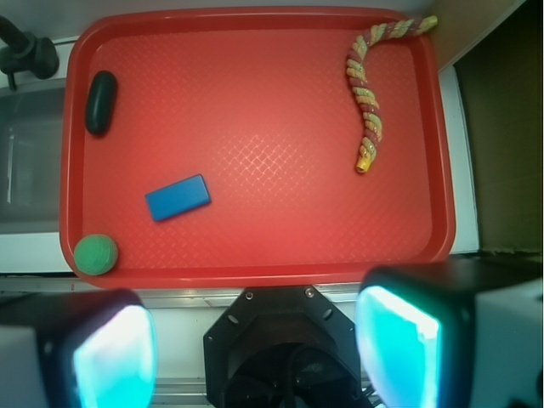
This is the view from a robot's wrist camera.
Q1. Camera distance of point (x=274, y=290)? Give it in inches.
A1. It's about 10.6 in away.

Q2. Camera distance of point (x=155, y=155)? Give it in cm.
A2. Roughly 30.0 cm.

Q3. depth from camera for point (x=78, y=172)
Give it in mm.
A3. Roughly 291 mm from the viewpoint.

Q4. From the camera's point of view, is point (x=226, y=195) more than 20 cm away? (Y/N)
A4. Y

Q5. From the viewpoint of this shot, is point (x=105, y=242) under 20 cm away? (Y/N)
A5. N

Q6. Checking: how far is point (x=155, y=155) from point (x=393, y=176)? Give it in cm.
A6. Roughly 26.2 cm.

